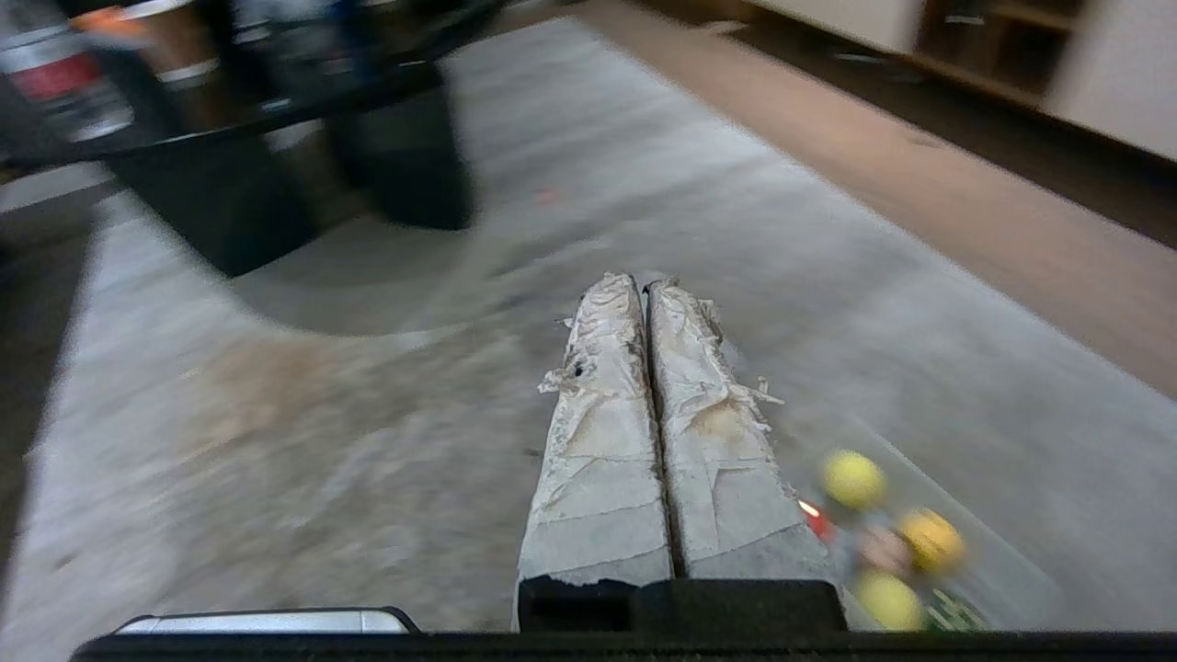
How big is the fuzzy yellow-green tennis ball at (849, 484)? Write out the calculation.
Physical span ≈ 6.5 cm
Opposite edges: (838, 502), (867, 459)
Span in pixels = √((867 - 838)² + (502 - 459)²) = 52 px
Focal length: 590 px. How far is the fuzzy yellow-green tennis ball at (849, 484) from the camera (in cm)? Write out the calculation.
Distance from the camera = focal length × physical span / span in pixels = 590 × 6.5 / 52 = 73.8 cm
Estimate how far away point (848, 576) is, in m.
0.67
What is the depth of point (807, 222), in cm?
116.6
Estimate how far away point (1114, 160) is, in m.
1.19
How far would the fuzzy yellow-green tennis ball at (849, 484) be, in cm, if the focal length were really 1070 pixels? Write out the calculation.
Distance from the camera = focal length × physical span / span in pixels = 1070 × 6.5 / 52 = 133.8 cm
